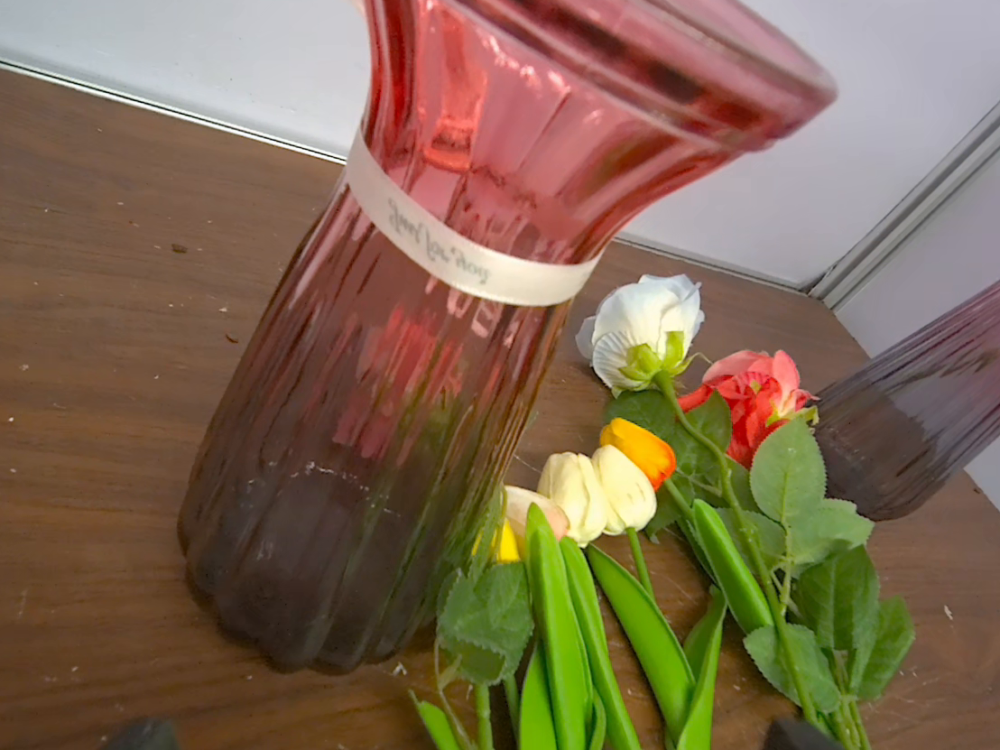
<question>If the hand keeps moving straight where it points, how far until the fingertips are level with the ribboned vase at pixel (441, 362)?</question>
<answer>63 millimetres</answer>
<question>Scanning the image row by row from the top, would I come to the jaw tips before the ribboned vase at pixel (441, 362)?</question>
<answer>no</answer>
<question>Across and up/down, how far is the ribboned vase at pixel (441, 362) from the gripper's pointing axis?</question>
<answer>left by 5 millimetres; up by 30 millimetres</answer>
